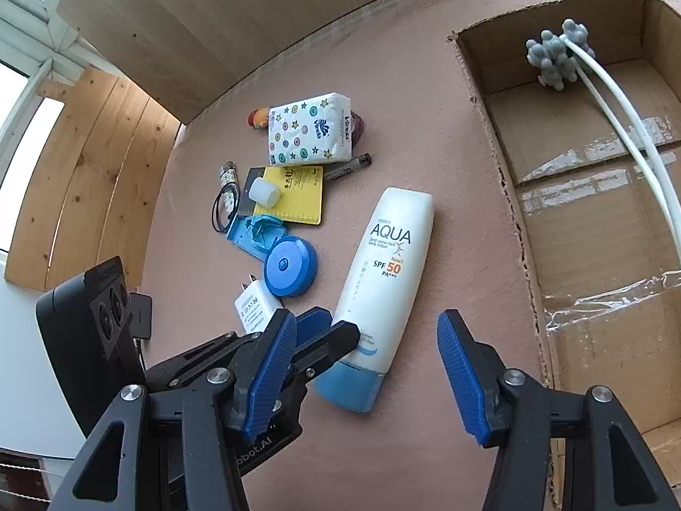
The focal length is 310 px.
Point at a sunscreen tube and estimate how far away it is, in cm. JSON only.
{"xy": [384, 275], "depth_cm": 18.1}
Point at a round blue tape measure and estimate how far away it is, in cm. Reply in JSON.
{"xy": [292, 263], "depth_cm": 23.8}
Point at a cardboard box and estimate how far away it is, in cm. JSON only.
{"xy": [609, 298], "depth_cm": 12.9}
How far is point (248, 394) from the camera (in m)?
0.07
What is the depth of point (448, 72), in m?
0.23
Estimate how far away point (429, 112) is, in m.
0.23
